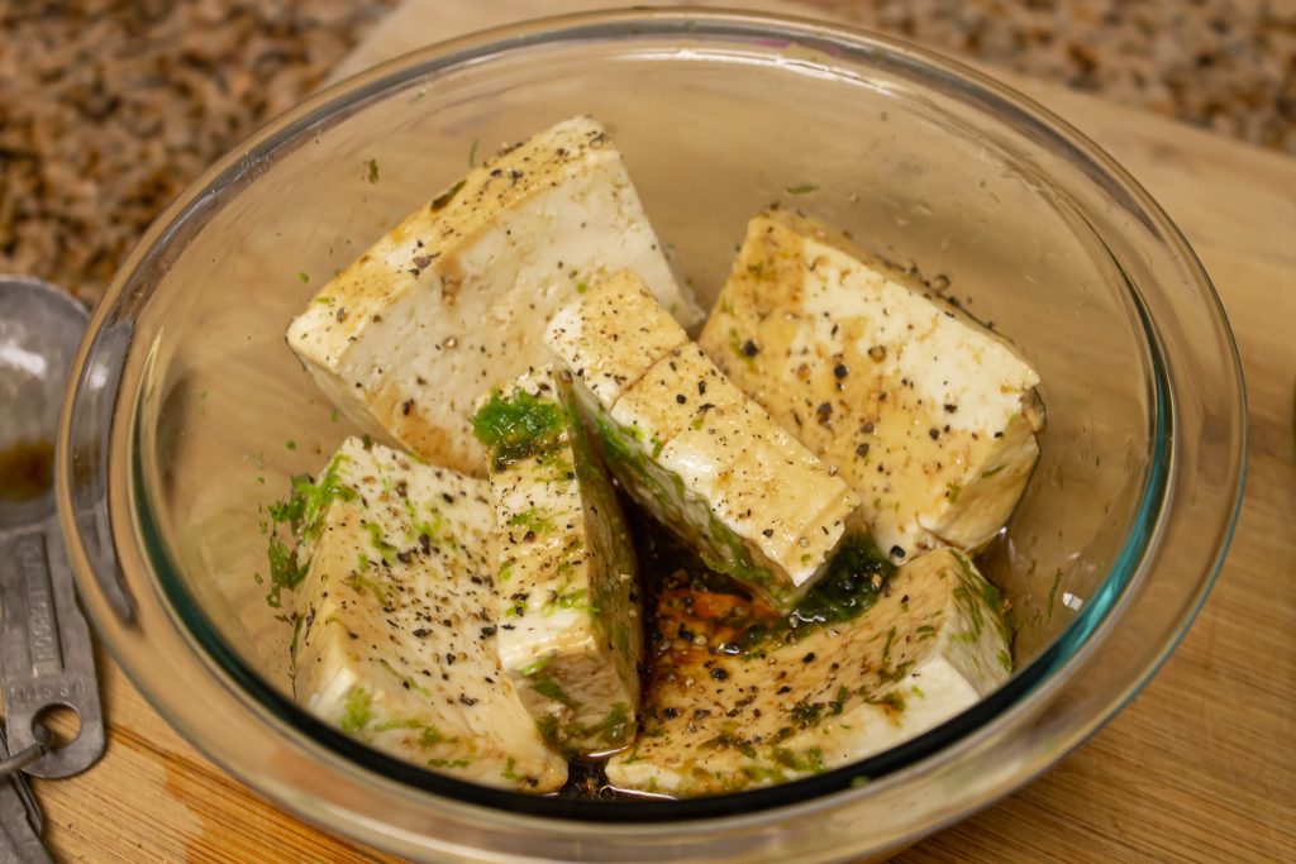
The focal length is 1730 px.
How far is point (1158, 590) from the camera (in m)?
0.23
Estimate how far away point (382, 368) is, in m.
0.28
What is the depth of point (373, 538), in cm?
26.2
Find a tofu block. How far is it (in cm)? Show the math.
Position in the image: (479, 287)
Edge pixels: (334, 400), (627, 175)
Span in pixels = √((627 - 334)² + (400 - 175)²) = 369 px
Physical span ≈ 6.0 cm
Distance = focal length × physical span / span in pixels = 1730 × 6.0 / 369 = 28.1 cm
